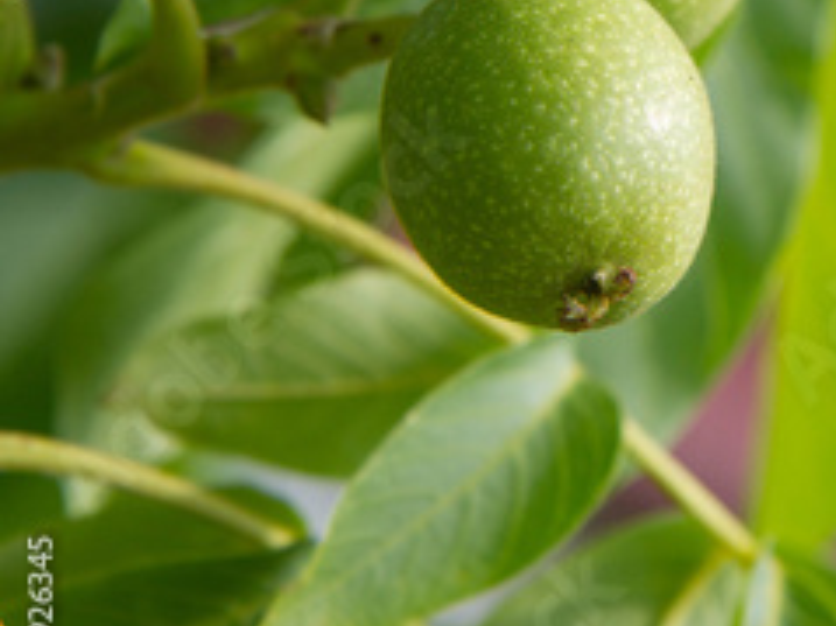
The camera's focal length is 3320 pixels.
How far from the camera would you say the stem at (404, 264) is in centimetres?

40.7

What distance separates the unripe walnut at (547, 145) from the stem at (404, 264) in centimetres?

6.1

What's the depth to the unripe walnut at (547, 145) in centimetres?

35.1

Roughly how much farther back than point (1, 106) is point (655, 340) in centimetres?

8.0

